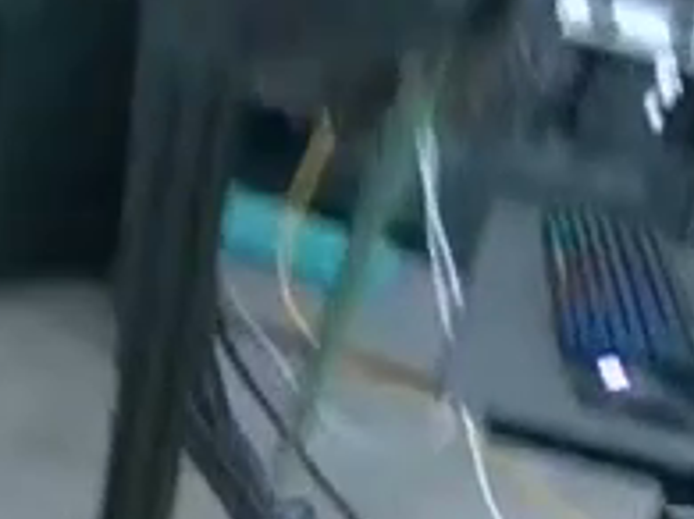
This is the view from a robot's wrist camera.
Query: Who's closer to the camera, the spot at pixel [55, 410] or the spot at pixel [222, 485]?
Result: the spot at pixel [222, 485]
Query: How far away from the viewer does the spot at pixel [535, 357] sit (millimetres)?
Result: 1170 mm
Query: Check which of the spot at pixel [51, 271] and the spot at pixel [475, 104] is farther from the camera.
Result: the spot at pixel [51, 271]
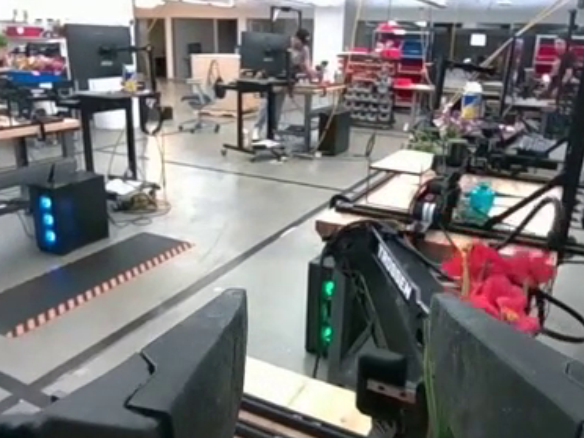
Query: Who's closer to the camera, the spot at pixel [127, 317] or the spot at pixel [440, 211]?
Result: the spot at pixel [440, 211]
Query: How far away from the viewer does the spot at pixel [437, 124] sit (millimetres)?
Result: 2229 mm
Query: Check which of the spot at pixel [289, 140] and the spot at pixel [3, 99] is farther from the camera.
Result: the spot at pixel [289, 140]
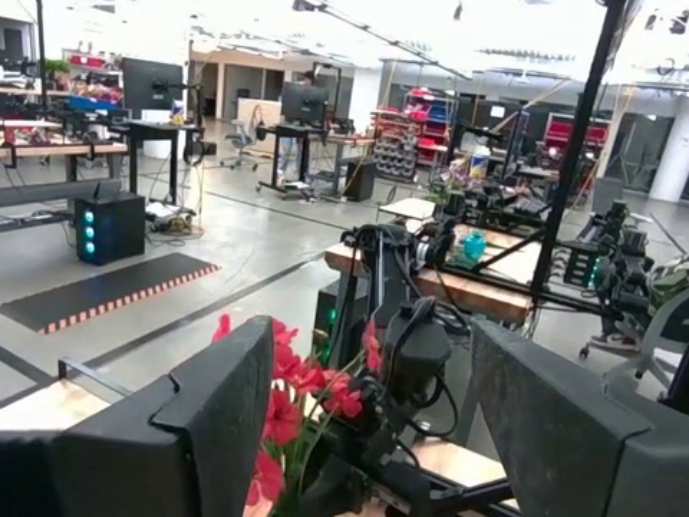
Query: Who's closer to the camera, the spot at pixel [309, 208] or the spot at pixel [16, 254]?
Result: the spot at pixel [16, 254]
Query: How far away from the viewer does the spot at pixel [2, 246] sit (millimetres)?
Result: 3424 mm
Query: Check which of the spot at pixel [338, 351] and the spot at pixel [521, 394] is farther from the camera.
Result: the spot at pixel [338, 351]
